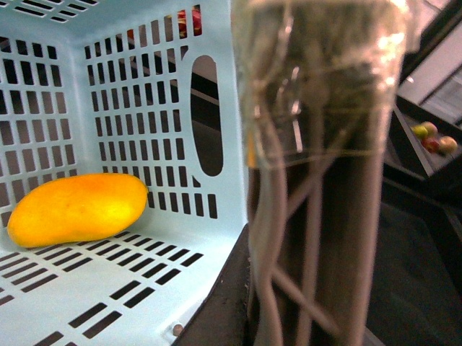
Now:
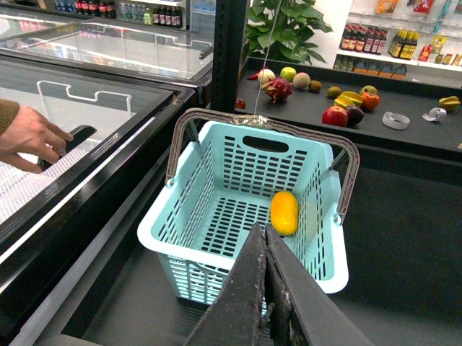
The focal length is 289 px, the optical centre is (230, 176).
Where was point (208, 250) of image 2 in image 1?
out of view
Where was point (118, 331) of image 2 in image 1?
out of view
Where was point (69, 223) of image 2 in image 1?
out of view
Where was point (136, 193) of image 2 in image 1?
out of view
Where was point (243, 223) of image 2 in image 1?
hidden
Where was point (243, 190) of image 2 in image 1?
hidden
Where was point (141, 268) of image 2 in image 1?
out of view
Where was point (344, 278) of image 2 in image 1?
out of view
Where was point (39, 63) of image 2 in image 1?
out of view
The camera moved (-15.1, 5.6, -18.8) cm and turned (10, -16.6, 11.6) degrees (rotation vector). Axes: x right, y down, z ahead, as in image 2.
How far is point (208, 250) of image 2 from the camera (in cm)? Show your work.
In image 1: out of view, so can't triangulate
Estimated depth ~ 60.7 cm
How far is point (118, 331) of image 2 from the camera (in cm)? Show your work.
In image 1: out of view, so can't triangulate
Estimated depth ~ 46.2 cm
